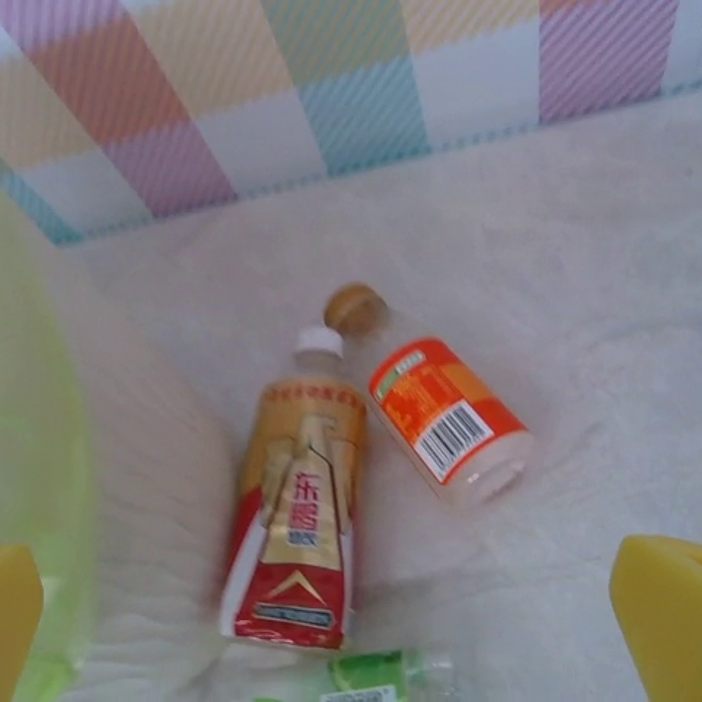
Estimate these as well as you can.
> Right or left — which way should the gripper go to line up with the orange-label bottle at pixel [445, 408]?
Right
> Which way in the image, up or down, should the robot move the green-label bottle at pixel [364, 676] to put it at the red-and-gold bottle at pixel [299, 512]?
Up
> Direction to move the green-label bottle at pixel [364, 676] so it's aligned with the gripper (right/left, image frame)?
Left
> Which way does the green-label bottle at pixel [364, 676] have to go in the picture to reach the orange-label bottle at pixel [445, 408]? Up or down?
Up
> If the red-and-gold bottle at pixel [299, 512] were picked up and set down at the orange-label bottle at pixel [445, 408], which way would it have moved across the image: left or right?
Right
